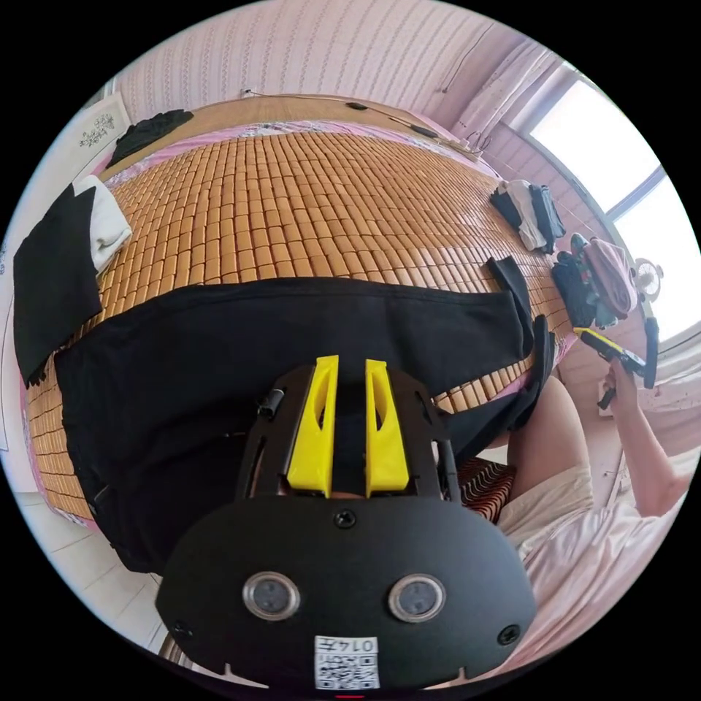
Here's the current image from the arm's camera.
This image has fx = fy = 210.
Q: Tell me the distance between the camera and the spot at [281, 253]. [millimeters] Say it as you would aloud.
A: two hundred eighty-three millimetres
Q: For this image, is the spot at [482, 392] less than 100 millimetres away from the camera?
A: nope
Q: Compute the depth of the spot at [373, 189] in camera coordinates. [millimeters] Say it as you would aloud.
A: three hundred ninety millimetres
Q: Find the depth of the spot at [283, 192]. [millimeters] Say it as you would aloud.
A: three hundred twenty-two millimetres
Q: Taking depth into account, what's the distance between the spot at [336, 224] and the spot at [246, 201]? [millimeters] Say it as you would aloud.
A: one hundred eighty-nine millimetres
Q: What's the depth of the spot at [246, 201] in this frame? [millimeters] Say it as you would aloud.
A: two hundred ninety-five millimetres
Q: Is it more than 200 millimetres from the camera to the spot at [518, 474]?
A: yep
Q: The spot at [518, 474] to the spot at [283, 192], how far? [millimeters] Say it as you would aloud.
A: seven hundred forty-nine millimetres
